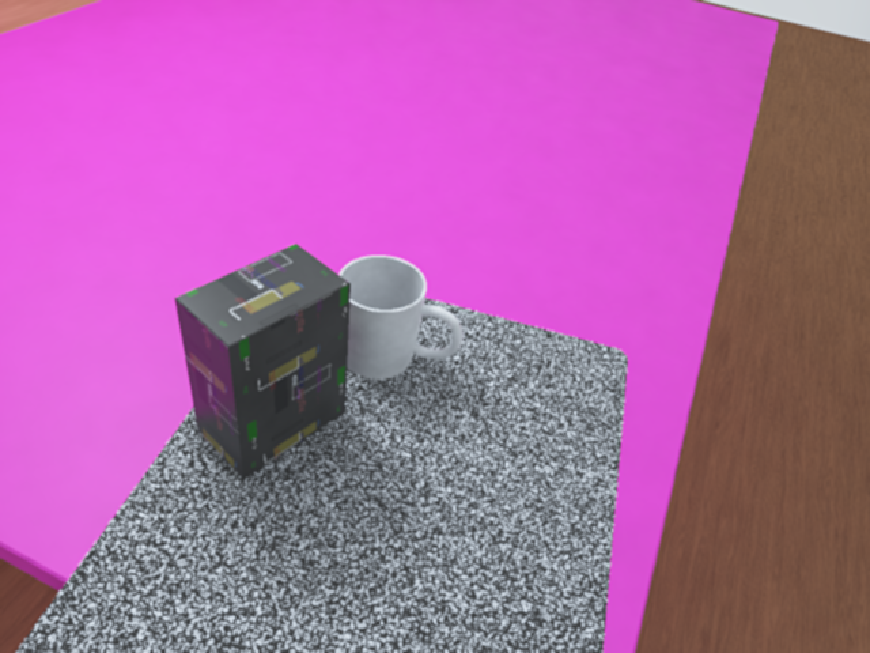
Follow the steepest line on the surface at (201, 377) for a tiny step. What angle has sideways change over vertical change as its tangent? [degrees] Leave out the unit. 0
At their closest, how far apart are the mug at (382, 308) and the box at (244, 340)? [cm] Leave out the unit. 3.3
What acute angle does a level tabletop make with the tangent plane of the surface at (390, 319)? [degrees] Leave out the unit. 90
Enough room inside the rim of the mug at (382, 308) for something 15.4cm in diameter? nope
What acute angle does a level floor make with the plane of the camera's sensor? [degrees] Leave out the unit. 48
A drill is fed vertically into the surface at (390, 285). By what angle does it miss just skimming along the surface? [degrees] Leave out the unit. 1
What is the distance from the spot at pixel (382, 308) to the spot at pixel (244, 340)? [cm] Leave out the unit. 23.6
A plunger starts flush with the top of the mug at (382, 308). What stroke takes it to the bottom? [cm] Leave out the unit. 8.0
